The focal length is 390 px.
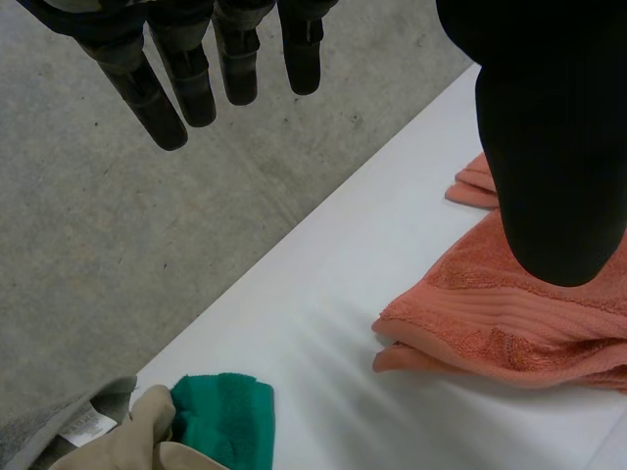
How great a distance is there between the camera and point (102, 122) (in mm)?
547

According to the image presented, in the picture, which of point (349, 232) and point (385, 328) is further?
point (349, 232)

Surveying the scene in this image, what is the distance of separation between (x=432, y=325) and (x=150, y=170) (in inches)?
18.99

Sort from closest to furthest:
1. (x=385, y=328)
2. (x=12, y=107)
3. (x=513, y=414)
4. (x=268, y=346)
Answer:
(x=513, y=414) → (x=385, y=328) → (x=268, y=346) → (x=12, y=107)

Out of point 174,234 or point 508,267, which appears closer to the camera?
point 508,267

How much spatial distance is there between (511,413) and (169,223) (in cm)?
53.1

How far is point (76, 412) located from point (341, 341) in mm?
274

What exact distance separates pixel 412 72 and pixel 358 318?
0.56 m

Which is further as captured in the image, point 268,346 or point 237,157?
point 237,157

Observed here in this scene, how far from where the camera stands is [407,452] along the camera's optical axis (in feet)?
0.79

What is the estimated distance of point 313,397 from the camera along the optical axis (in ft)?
1.07

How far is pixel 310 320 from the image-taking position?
1.380 feet

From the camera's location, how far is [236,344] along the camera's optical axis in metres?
0.48

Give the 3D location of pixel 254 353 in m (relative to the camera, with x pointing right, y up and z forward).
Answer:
(-0.069, -0.132, 0.438)

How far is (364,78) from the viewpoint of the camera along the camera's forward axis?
702mm

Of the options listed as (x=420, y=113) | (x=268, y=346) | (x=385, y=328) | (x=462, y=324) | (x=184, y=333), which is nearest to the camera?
(x=462, y=324)

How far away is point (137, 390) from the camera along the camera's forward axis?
1.856 ft

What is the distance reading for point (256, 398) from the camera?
34.9 cm

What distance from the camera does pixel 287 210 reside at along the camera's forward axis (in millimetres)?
682

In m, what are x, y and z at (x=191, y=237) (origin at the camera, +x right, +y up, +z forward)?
(-0.199, 0.001, 0.623)

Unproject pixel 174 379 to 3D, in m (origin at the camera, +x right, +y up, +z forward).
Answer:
(-0.188, -0.190, 0.514)

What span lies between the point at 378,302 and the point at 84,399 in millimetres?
315

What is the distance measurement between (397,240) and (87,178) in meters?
0.45
